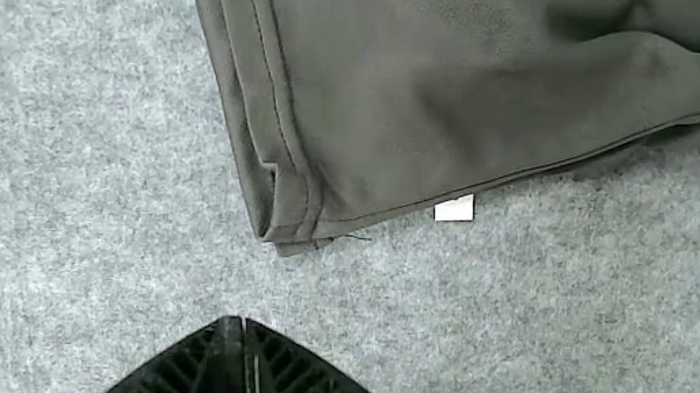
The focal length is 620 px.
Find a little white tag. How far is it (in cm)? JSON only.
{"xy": [456, 206], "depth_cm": 22.4}
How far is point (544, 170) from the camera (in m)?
0.220
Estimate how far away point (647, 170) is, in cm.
22.0
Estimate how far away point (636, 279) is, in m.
0.226
